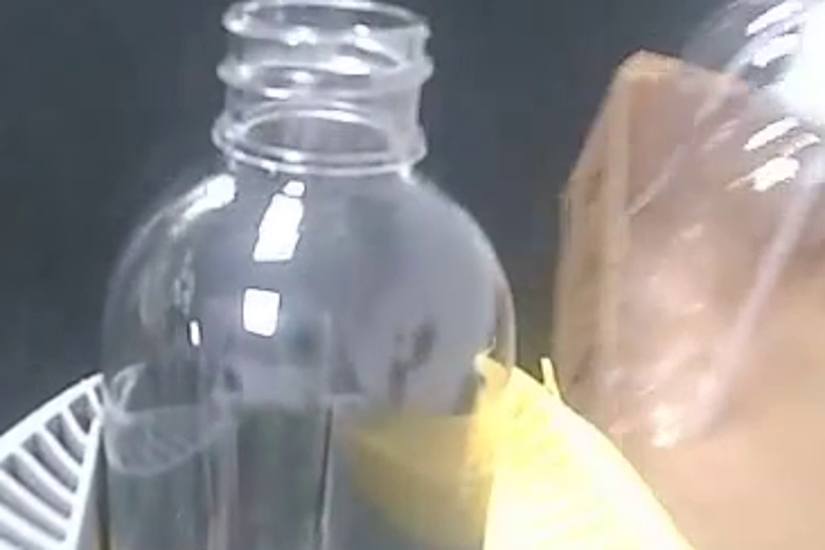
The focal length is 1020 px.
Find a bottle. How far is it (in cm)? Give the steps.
Position in the image: (307, 312)
Edges: (107, 377), (481, 377)
Span in pixels = 481 - 107 = 374 px
Real span ≈ 3.8 cm
Depth = focal length × real span / span in pixels = 1020 × 3.8 / 374 = 10.4 cm
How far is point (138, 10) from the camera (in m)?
0.364
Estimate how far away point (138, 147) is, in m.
0.318
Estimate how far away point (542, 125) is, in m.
0.346
